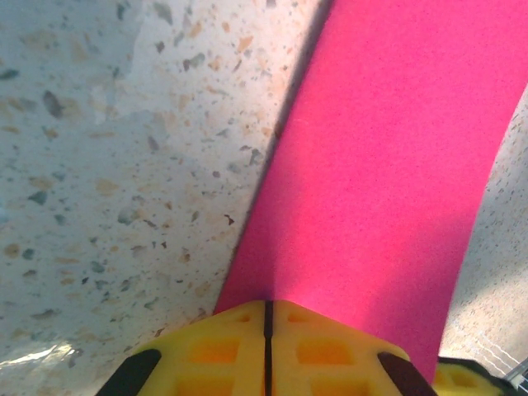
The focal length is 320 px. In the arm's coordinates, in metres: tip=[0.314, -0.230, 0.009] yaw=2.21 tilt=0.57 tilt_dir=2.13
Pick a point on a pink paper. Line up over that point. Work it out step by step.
Pink paper: at (356, 237)
Spot straight below the gripper: (265, 312)
Gap right in the image ≈ 0.033 m
Gap up in the image ≈ 0.016 m
Image right, in the arm's axes = (cos(yaw), sin(yaw)) = (cos(2.21), sin(2.21)) = (-0.597, 0.803)
Image up, in the arm's axes = (-sin(yaw), cos(yaw)) = (-0.803, -0.597)
Move = gap right × image right + gap up × image up = 0.033 × (-0.597, 0.803) + 0.016 × (-0.803, -0.597) = (-0.033, 0.017) m
Target = tip + move = (0.314, -0.230) + (-0.033, 0.017) = (0.281, -0.213) m
Distance to move = √((-0.033)² + 0.017²) = 0.037 m
Lined up before the move (within 0.02 m)? 0.037 ≥ 0.02, so no
